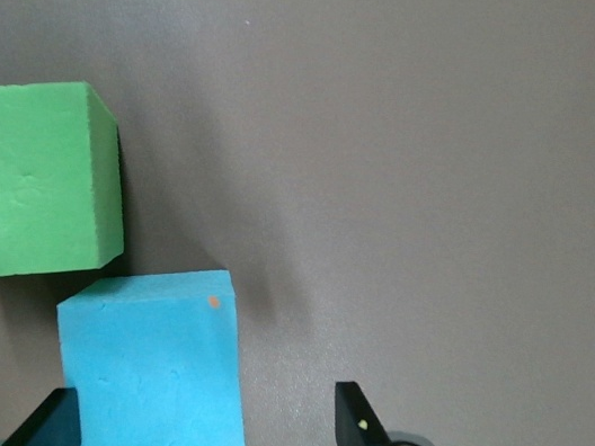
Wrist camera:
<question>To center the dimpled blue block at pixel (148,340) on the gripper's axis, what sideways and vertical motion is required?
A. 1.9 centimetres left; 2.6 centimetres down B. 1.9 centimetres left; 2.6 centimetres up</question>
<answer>B</answer>
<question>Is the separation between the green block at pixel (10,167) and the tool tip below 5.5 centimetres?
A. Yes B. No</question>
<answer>B</answer>
